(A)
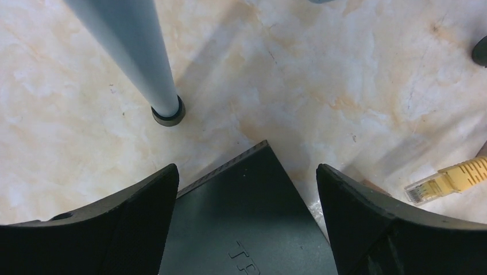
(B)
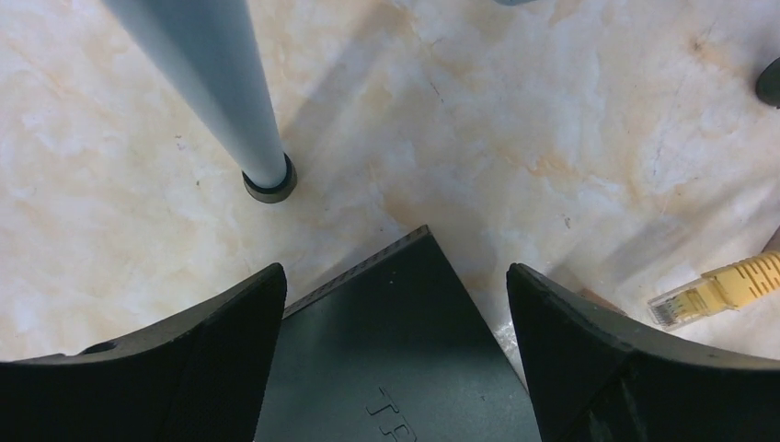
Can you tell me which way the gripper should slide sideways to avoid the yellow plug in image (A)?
Left
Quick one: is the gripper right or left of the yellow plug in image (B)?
Left
